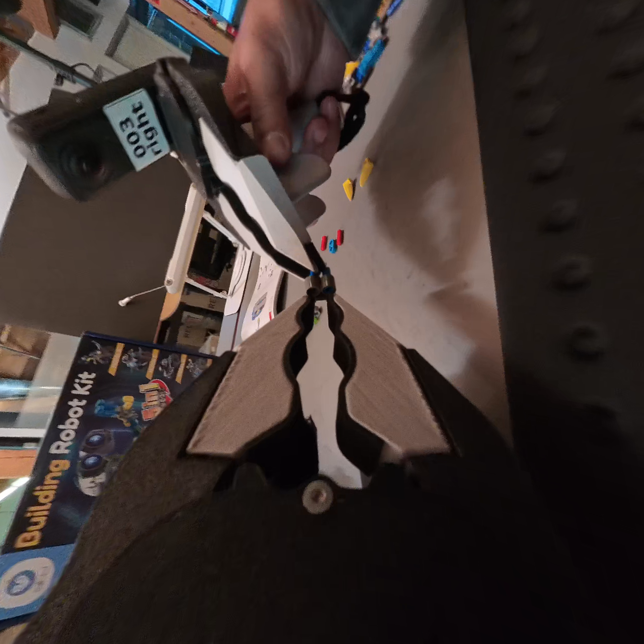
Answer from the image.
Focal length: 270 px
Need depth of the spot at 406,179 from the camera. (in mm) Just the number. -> 195
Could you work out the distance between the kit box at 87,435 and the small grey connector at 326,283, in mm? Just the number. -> 424
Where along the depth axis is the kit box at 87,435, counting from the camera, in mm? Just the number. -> 361
